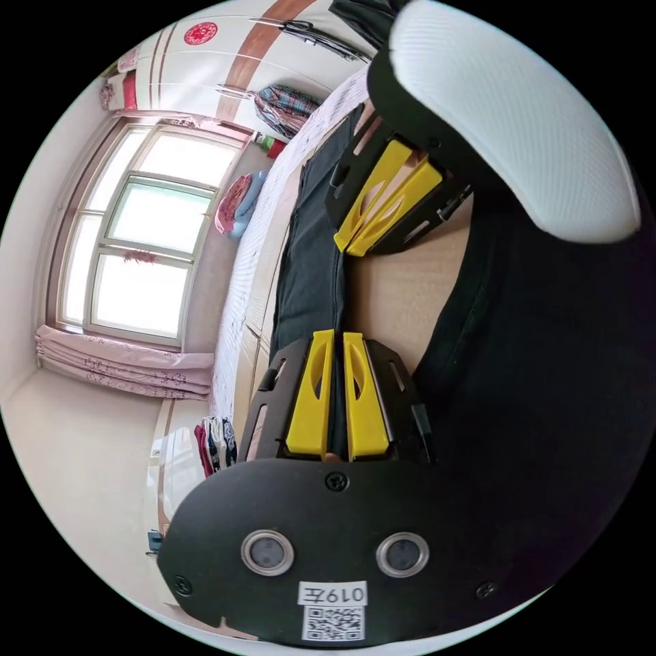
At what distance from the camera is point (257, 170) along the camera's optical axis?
2080 mm

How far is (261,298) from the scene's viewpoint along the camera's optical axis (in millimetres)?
649

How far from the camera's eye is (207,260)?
6.883ft

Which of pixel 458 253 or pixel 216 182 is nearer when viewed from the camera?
pixel 458 253

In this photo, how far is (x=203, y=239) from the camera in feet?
6.620

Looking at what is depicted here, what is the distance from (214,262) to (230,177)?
1271mm

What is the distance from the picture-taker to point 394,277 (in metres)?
0.198

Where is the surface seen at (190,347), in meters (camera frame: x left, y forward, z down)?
(1.903, 2.166, 0.203)

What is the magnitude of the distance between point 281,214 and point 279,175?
2.735 feet

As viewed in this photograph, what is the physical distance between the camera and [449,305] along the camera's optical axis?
0.143 metres

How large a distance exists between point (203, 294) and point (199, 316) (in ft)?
0.959

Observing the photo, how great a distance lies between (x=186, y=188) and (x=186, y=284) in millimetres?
1493

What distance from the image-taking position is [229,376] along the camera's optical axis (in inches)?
48.81

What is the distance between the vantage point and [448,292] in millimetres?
145

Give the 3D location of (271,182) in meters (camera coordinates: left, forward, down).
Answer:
(0.514, 1.279, -1.255)

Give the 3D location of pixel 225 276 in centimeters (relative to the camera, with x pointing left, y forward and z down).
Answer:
(142.8, 225.7, -74.0)

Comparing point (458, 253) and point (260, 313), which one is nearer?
point (458, 253)

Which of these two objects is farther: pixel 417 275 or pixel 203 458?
pixel 203 458

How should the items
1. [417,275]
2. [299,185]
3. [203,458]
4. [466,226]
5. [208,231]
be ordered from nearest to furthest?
[466,226] < [417,275] < [299,185] < [203,458] < [208,231]

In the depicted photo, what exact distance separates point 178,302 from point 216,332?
31.90 inches

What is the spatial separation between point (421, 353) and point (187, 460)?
2.051 metres

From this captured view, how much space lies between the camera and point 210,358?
89.04 inches

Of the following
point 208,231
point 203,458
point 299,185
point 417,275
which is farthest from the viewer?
point 208,231
